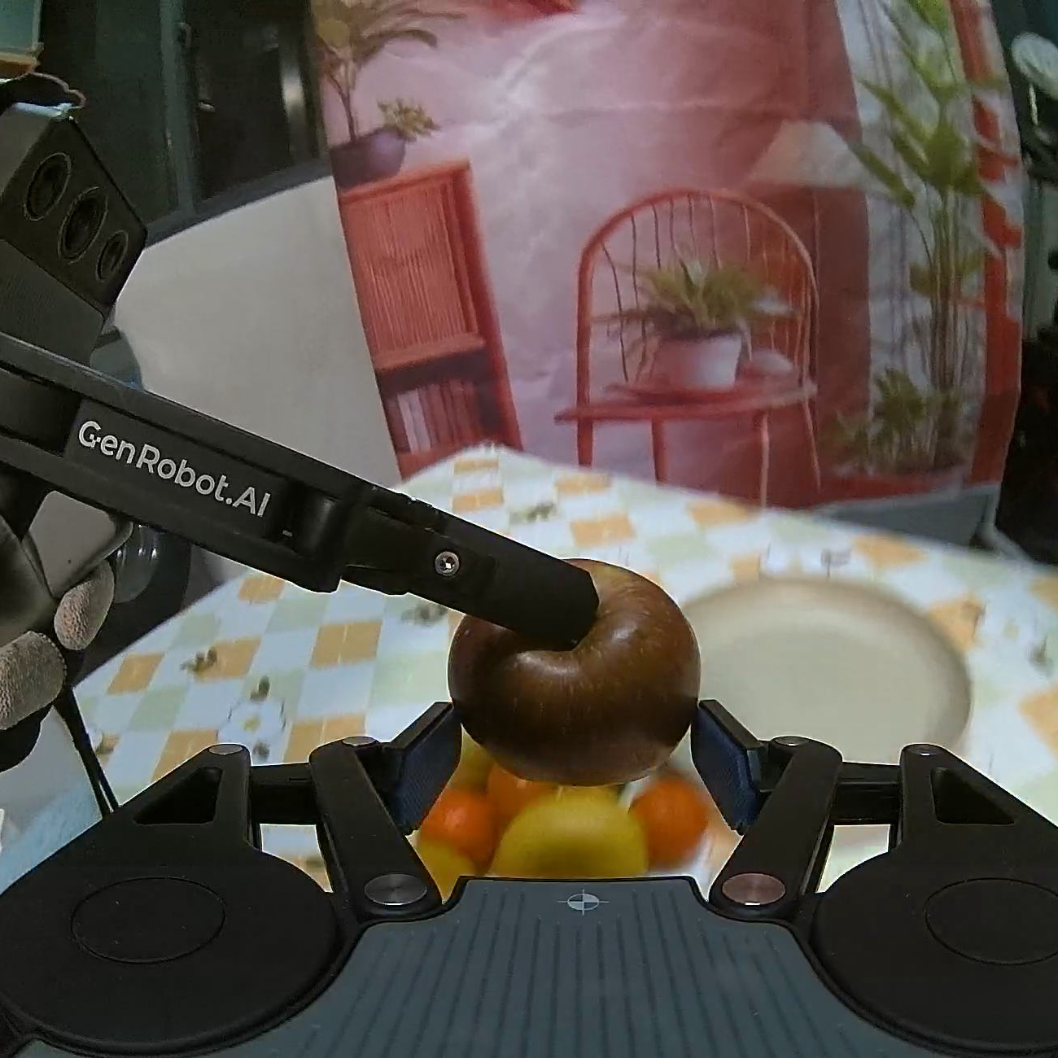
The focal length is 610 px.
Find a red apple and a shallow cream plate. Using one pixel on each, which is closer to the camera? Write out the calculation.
Red apple: at (601, 710), depth ≈ 12.2 cm
Shallow cream plate: at (837, 662), depth ≈ 34.7 cm
Comparison: 12.2 < 34.7
Answer: red apple
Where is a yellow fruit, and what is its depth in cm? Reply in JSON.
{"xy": [570, 832], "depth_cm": 22.5}
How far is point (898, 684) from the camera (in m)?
0.321
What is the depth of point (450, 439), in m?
0.968
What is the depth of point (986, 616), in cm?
36.4
